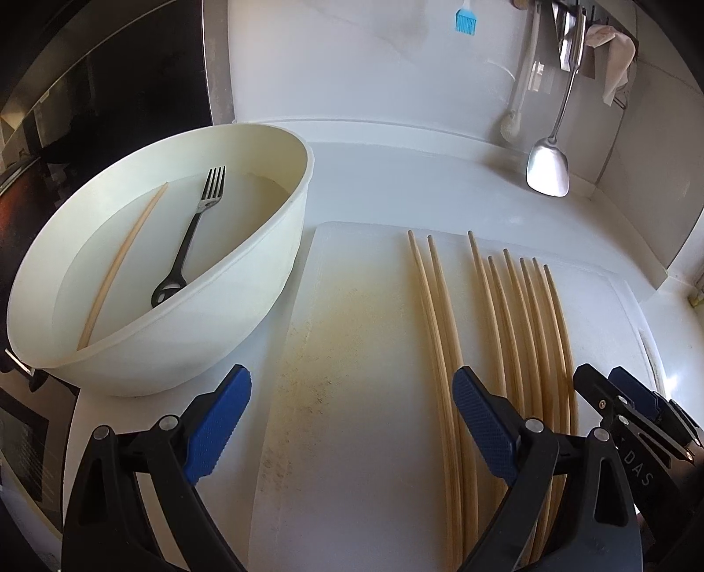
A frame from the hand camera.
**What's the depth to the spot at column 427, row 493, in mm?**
100 millimetres

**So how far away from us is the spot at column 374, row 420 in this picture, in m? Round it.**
0.12 metres

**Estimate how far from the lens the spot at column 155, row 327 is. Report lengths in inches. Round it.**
3 inches

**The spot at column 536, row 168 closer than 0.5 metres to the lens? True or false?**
True

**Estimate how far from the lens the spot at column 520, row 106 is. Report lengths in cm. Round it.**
30 centimetres

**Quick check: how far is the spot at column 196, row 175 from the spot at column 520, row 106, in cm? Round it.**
49 centimetres

